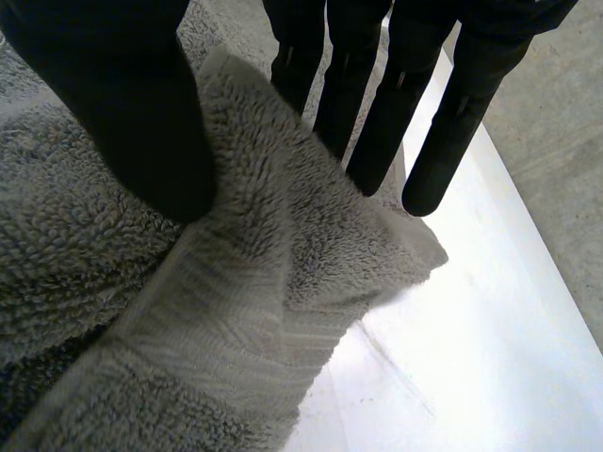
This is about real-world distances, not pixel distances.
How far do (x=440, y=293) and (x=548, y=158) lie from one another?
0.463 meters

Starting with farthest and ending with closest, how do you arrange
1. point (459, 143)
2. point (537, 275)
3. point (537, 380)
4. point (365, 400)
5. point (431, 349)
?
point (537, 275) > point (537, 380) > point (431, 349) > point (365, 400) > point (459, 143)

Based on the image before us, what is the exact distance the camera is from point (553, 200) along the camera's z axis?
58.3 centimetres

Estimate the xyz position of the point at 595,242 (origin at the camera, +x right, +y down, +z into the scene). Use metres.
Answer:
(0.435, 0.029, 0.537)

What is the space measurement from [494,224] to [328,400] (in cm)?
35.7

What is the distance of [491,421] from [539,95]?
57.5 cm

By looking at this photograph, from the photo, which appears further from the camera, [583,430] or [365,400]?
[583,430]

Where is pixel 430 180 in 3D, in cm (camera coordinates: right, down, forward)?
(4.5, -1.5, 12.8)

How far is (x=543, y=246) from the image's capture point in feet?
1.851

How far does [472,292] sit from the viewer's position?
31.3 centimetres

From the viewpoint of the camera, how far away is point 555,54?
602 millimetres

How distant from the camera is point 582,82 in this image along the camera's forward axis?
0.570 m

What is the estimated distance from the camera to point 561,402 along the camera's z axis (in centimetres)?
33.5

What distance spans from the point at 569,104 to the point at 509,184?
0.497ft

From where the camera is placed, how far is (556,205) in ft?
1.897

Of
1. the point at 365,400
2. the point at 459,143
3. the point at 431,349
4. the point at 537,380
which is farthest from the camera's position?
the point at 537,380

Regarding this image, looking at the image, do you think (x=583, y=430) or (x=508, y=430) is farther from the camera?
(x=583, y=430)

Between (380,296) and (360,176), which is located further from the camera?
(380,296)

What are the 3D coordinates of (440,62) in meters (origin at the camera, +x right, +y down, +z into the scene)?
(0.254, -0.287, 0.660)

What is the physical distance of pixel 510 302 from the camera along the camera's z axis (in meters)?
0.360

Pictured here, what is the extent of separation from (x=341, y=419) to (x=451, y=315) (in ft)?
0.465

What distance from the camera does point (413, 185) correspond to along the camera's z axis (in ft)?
0.430

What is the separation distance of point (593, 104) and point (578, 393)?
0.429 m
